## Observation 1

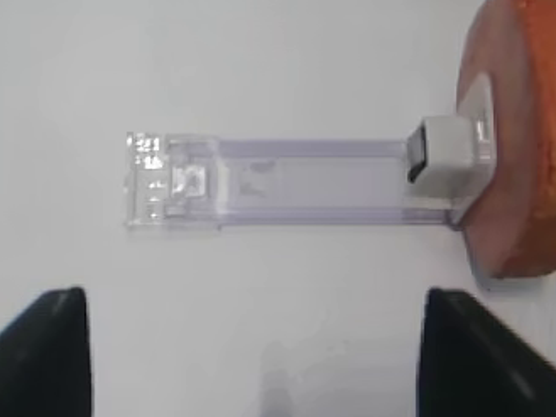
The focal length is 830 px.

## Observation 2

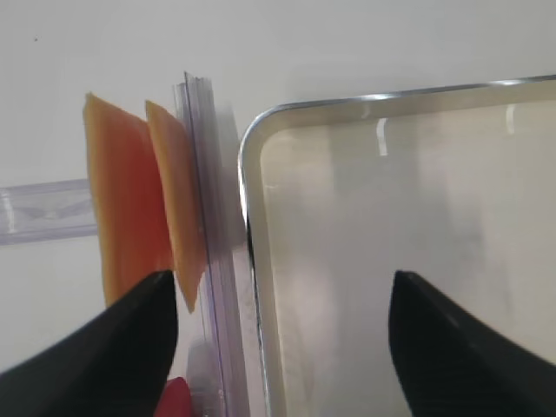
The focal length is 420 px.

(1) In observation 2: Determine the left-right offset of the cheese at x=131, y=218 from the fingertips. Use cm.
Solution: left by 6.2 cm
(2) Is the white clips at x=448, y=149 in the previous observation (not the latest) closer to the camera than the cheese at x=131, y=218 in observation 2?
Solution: no
